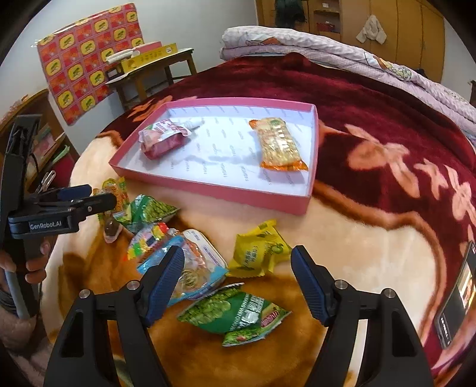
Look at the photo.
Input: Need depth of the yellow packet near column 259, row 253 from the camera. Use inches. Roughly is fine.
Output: 5 inches.
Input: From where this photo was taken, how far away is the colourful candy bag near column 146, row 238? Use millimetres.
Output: 140 millimetres.
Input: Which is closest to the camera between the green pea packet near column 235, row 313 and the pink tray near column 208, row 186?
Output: The green pea packet.
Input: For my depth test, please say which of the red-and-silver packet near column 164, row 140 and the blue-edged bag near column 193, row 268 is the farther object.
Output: The red-and-silver packet.
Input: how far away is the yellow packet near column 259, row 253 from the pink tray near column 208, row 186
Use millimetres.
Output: 82 millimetres.
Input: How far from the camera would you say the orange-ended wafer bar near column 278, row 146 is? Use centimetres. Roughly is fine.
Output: 20 centimetres.
